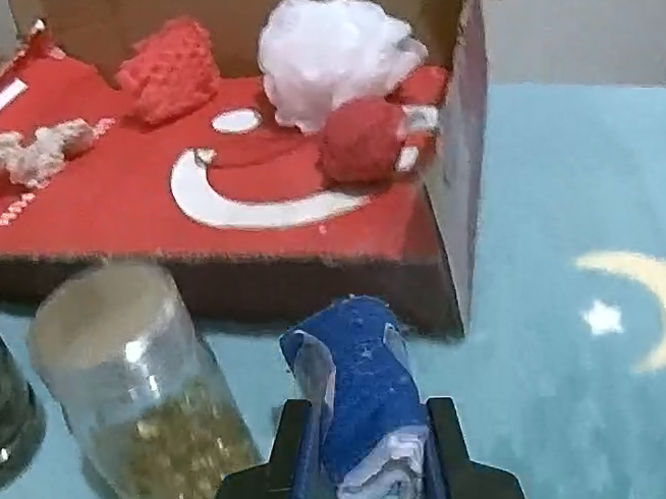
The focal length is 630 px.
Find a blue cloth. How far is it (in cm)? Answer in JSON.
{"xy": [348, 355], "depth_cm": 12.7}
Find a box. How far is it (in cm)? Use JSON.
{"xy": [303, 259], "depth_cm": 20.1}
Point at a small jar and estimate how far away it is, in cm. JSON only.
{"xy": [145, 397], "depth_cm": 13.3}
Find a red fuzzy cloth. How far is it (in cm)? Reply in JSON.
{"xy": [173, 75], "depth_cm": 39.2}
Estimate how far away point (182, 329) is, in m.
0.139
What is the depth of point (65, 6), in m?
0.444
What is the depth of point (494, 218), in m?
0.280
